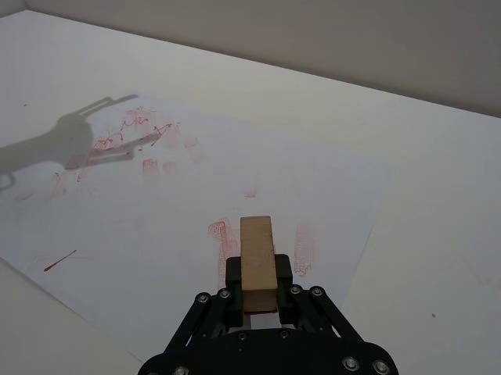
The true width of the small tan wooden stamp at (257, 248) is 1.8 cm.
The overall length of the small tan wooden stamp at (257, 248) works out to 5.2 cm.
